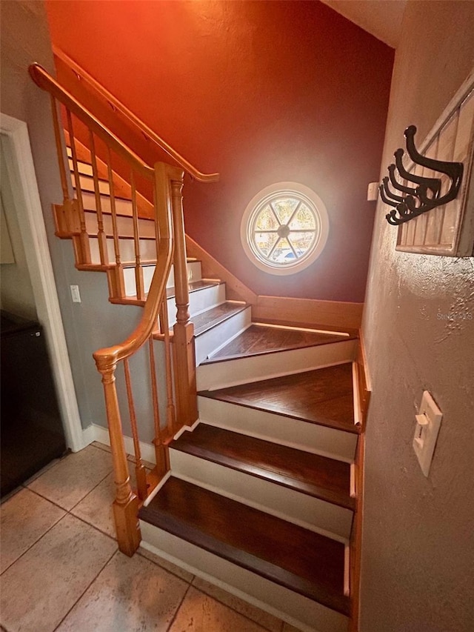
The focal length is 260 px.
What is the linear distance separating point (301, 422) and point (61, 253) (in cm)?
179

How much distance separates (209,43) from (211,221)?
1.37 m

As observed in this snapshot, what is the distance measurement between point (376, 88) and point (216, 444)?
8.49 ft

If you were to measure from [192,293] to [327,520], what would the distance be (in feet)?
5.33

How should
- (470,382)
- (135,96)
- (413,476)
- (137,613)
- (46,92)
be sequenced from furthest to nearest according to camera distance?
1. (135,96)
2. (46,92)
3. (137,613)
4. (413,476)
5. (470,382)

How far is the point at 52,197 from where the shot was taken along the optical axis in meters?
1.62

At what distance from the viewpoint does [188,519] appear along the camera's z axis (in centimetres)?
126

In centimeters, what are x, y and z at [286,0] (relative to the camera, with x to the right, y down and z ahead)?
(36, -228, 190)

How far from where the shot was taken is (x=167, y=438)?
1489mm

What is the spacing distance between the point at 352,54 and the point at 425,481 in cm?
258

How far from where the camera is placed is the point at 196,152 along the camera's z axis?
2.45m

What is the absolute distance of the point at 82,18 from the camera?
93.8 inches

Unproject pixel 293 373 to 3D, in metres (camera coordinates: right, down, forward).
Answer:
(0.42, 0.43, 1.96)

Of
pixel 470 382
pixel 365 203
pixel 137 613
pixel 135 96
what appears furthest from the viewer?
pixel 135 96

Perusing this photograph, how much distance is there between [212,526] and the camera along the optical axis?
1238 mm

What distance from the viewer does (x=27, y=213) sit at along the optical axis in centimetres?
154

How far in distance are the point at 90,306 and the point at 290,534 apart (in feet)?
5.54

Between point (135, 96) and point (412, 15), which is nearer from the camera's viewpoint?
point (412, 15)

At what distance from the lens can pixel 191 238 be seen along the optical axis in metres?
2.66

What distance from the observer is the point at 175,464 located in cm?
148

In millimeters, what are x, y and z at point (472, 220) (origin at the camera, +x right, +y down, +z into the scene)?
(280, -114, 314)

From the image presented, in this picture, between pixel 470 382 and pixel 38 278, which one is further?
pixel 38 278

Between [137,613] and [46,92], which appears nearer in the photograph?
[137,613]
